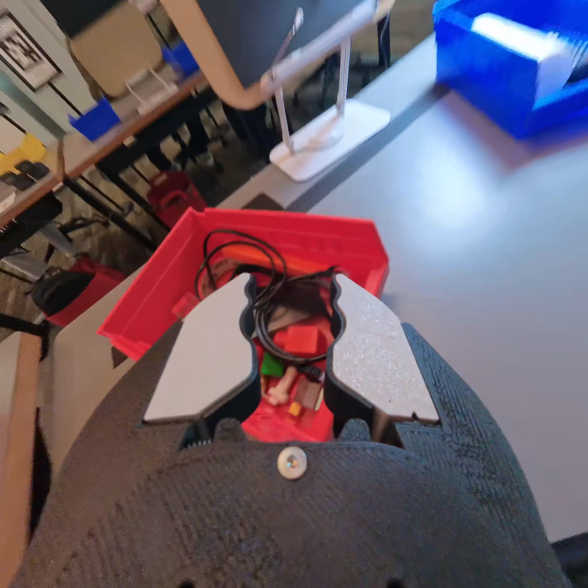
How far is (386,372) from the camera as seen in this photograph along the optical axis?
0.242 feet

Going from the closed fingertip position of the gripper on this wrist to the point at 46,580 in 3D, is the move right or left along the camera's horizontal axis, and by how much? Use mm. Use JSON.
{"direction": "left", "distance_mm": 38}

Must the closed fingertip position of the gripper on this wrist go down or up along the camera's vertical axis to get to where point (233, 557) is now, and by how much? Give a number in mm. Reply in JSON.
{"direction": "down", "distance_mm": 51}

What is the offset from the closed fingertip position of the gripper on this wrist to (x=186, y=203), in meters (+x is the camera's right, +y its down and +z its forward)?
(-0.686, -0.569, 1.438)

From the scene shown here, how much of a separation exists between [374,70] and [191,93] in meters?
1.671

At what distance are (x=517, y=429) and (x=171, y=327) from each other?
28.1 centimetres

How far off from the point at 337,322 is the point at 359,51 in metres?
3.327

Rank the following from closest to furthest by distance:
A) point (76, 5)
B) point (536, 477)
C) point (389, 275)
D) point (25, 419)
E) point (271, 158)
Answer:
1. point (536, 477)
2. point (389, 275)
3. point (25, 419)
4. point (271, 158)
5. point (76, 5)

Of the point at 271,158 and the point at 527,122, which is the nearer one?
the point at 527,122

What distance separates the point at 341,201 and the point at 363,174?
2.71 inches

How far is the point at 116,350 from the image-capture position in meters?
0.431

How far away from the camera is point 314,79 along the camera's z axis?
220.1 centimetres

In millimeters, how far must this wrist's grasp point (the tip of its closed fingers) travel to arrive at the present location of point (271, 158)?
511

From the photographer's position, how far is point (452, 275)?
0.953ft

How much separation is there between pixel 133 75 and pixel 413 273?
166.9 centimetres

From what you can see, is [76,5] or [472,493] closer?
[472,493]

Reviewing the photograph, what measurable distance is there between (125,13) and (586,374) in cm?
179.9

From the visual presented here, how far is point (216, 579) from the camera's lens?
0.037 metres

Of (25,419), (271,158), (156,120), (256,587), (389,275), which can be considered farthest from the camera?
(156,120)

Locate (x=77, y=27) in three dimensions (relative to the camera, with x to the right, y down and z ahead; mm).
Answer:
(-884, -1088, 1007)

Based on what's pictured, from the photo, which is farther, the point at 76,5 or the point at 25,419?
the point at 76,5

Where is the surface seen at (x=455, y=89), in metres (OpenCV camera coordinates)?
(0.292, -0.369, 0.445)

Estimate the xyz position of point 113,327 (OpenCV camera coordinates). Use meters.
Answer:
(-0.230, 0.043, 0.314)

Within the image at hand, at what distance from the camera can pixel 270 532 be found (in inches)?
1.62

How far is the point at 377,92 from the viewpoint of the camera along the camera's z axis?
1.799 feet

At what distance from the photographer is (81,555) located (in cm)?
3.8

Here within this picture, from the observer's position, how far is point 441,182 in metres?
0.364
